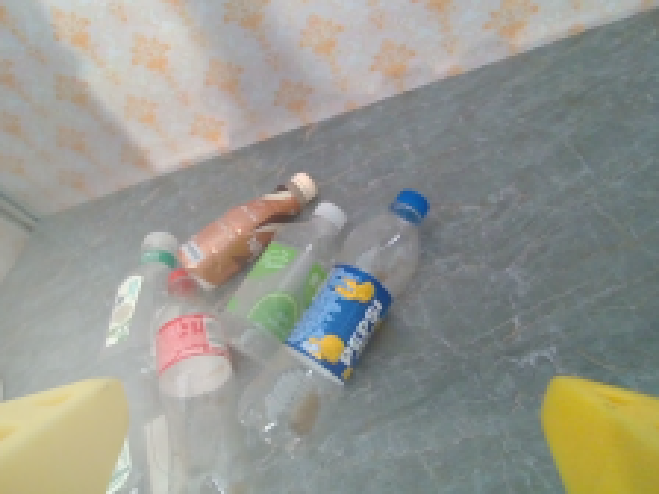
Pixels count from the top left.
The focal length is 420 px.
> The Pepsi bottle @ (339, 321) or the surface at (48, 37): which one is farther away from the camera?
surface at (48, 37)
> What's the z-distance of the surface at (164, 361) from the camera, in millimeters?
350
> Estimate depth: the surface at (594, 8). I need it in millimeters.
464
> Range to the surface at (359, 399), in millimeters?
327
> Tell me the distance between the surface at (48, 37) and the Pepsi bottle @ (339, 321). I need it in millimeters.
527
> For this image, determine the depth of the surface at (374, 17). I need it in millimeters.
485
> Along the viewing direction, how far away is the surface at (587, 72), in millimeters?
430
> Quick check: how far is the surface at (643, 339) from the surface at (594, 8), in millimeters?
396
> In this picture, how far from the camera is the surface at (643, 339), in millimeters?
272
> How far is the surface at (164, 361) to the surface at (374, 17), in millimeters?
435
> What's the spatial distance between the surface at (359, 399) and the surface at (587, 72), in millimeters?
405
